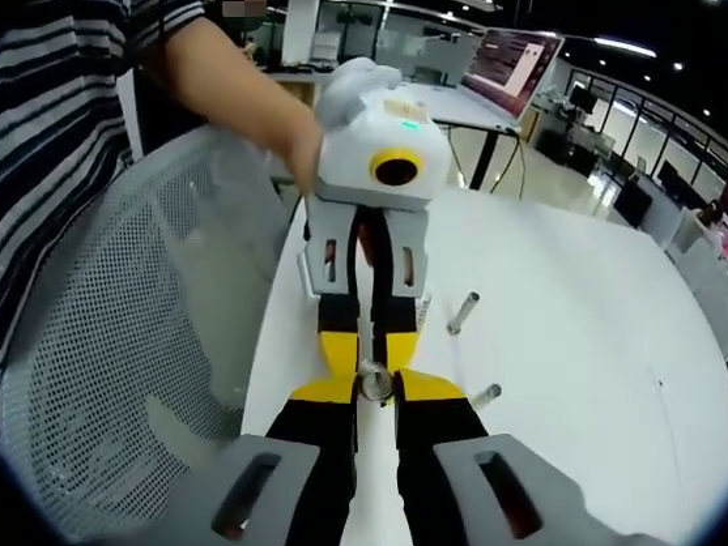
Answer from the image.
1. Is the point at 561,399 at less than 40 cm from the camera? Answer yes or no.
yes
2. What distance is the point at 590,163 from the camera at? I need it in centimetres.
336.8 cm
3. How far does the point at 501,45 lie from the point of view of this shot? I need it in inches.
18.6 in
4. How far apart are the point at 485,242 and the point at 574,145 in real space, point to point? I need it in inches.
191.8 in
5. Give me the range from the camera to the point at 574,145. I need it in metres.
3.298 m
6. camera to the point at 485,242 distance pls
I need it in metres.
0.418 m
